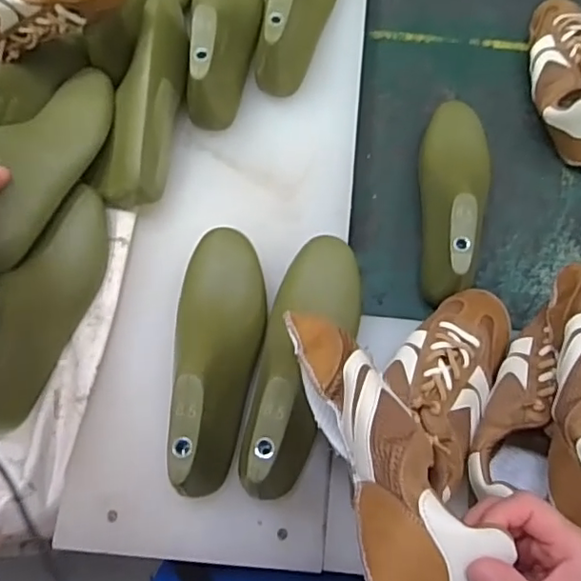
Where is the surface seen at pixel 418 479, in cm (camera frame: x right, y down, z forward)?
(7.0, 10.3, 30.9)

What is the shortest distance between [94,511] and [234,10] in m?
0.56

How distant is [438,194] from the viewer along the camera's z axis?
639mm

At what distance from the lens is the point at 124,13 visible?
2.161 feet

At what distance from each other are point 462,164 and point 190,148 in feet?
0.99

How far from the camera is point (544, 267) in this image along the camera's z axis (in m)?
0.66

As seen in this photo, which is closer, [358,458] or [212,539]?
[358,458]

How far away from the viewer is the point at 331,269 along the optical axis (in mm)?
570

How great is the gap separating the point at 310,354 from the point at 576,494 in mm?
230

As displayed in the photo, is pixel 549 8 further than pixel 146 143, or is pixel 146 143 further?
pixel 549 8

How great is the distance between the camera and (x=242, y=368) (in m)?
0.54

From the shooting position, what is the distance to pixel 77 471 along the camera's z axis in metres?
0.54

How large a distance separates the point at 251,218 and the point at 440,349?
24.8 centimetres

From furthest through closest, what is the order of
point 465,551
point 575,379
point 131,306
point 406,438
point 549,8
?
1. point 549,8
2. point 131,306
3. point 575,379
4. point 406,438
5. point 465,551

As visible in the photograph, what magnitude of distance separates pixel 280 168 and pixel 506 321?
0.30 metres

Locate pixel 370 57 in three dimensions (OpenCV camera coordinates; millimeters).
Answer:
(105, -306, 778)

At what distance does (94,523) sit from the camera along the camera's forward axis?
0.52m

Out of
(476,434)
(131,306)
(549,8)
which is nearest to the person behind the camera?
(476,434)

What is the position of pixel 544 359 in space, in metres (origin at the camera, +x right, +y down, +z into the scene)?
(0.229, 0.062, 0.516)

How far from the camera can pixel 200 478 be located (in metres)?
0.47

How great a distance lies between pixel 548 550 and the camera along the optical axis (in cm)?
31.0

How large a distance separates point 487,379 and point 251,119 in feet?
1.29
